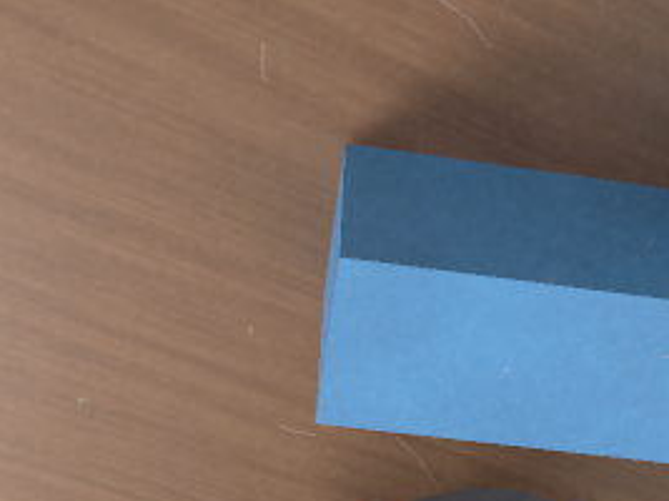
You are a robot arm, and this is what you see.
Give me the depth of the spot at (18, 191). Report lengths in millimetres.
244 mm
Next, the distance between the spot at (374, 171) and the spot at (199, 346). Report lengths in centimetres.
6.8 cm
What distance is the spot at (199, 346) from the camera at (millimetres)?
262 mm
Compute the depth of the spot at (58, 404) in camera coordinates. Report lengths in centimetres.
27.1 cm
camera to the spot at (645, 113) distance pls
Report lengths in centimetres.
23.1 cm
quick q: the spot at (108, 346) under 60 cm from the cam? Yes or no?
yes
